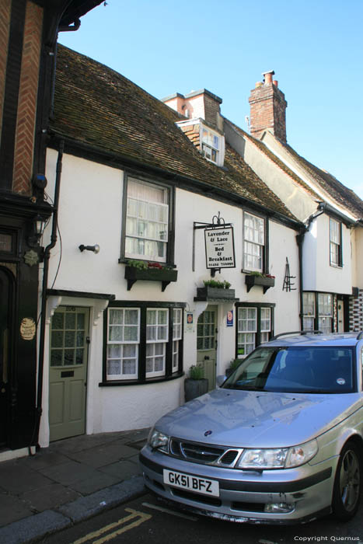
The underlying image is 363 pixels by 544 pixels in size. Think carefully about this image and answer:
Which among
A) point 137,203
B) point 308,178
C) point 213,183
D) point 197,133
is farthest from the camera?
point 308,178

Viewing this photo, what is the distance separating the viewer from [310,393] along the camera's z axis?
4.84 metres

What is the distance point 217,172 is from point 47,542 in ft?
31.5

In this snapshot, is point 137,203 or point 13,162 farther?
point 137,203

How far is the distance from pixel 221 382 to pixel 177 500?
213 centimetres

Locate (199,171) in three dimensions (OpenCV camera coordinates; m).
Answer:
(0.44, -2.49, 10.45)

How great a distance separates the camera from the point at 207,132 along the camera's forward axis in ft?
41.4

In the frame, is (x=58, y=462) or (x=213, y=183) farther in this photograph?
(x=213, y=183)

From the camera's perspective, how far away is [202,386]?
912cm

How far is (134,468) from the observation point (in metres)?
5.86

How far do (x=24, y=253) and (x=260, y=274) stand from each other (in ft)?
22.9

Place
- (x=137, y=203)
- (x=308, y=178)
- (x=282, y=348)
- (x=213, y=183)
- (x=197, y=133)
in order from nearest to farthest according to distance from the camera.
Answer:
1. (x=282, y=348)
2. (x=137, y=203)
3. (x=213, y=183)
4. (x=197, y=133)
5. (x=308, y=178)

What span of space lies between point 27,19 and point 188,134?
21.2 ft

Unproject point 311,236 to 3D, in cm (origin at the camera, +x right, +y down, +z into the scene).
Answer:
(430, -117, 1396)

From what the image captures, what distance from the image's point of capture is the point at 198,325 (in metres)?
10.2

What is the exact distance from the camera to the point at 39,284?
6.62 meters

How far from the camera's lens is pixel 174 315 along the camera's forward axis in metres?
9.14

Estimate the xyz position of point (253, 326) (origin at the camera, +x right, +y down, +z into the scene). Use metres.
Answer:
(2.00, 1.51, 11.80)

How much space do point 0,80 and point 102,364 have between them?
494 centimetres

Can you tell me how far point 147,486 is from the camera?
4430 mm

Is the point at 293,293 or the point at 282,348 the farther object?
the point at 293,293

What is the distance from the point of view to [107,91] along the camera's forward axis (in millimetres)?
10859

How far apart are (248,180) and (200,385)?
24.3 ft
